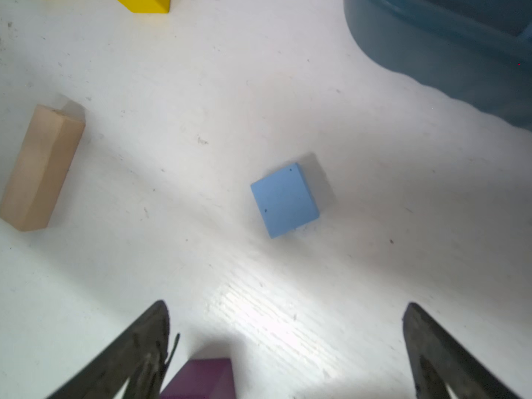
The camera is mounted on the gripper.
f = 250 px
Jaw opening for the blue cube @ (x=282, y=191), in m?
0.028 m.
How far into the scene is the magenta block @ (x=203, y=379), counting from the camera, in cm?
13.1 cm.
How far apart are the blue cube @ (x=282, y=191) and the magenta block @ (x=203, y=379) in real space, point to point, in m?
0.102 m.
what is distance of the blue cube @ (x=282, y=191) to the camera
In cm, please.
13.1 cm.
